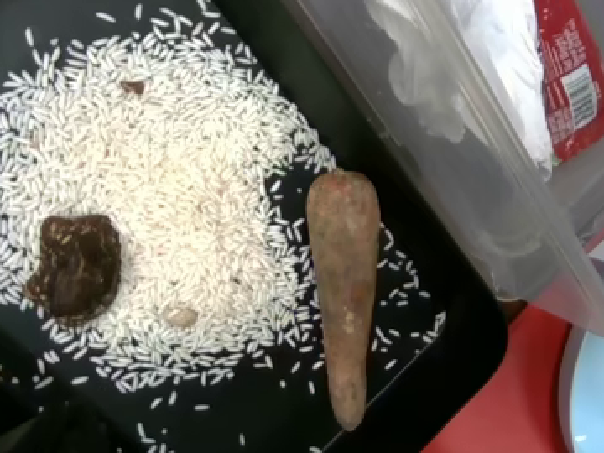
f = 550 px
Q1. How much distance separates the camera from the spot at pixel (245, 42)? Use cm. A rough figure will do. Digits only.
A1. 24

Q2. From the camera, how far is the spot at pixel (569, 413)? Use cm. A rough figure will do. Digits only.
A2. 29

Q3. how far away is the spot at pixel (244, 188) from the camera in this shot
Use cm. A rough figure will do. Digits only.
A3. 25

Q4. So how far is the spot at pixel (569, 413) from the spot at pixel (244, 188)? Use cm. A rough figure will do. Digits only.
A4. 22

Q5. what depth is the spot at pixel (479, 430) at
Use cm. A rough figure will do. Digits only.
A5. 29

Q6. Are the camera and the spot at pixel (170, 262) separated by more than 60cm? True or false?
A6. False.

